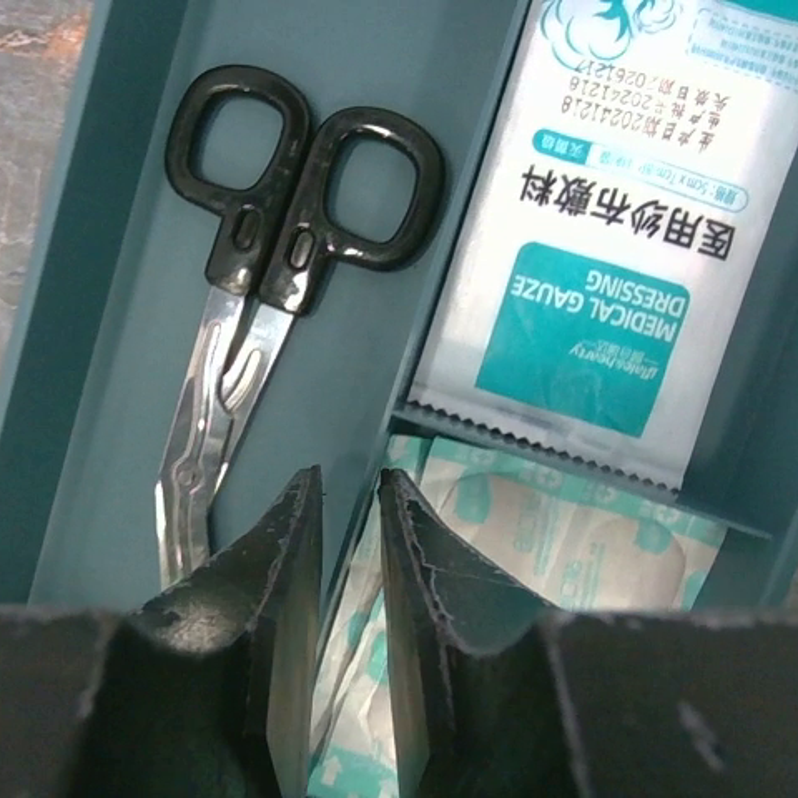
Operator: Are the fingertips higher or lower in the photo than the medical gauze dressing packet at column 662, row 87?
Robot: lower
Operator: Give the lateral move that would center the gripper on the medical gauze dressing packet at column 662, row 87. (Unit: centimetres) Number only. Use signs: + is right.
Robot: +6.0
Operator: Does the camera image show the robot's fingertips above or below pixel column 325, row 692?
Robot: above
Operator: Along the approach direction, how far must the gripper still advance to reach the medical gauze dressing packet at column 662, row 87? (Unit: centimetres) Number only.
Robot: 5.2
